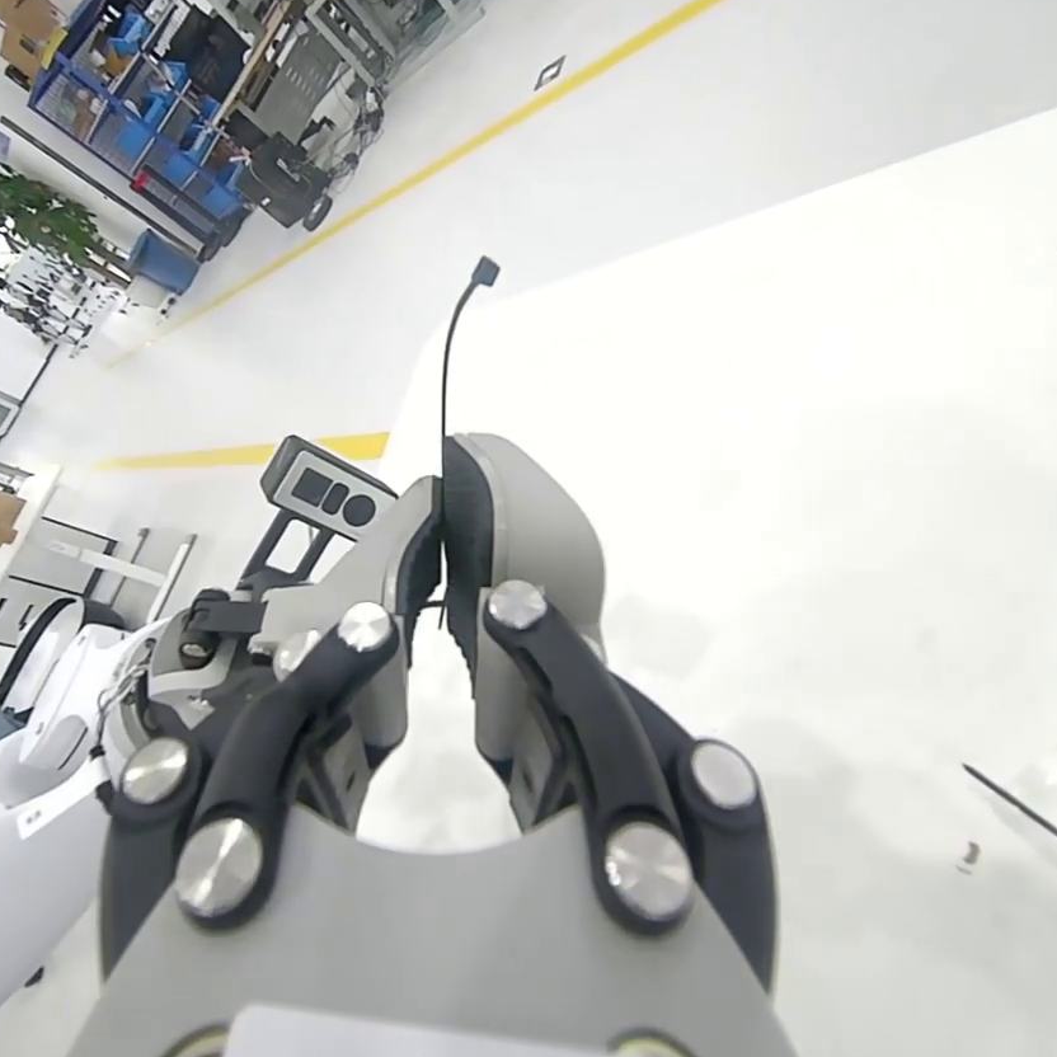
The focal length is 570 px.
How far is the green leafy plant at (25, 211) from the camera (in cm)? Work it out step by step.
True span ≈ 56.8 cm
Opposite edges: (10, 239), (42, 181)
Apparent span = sqrt((42 - 10)^2 + (239 - 181)^2) = 66 px
Distance from the camera = focal length * true span / apparent span = 570 * 56.8 / 66 = 490.5 cm
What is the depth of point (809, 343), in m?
0.360
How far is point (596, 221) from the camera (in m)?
1.742
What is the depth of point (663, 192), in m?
1.595
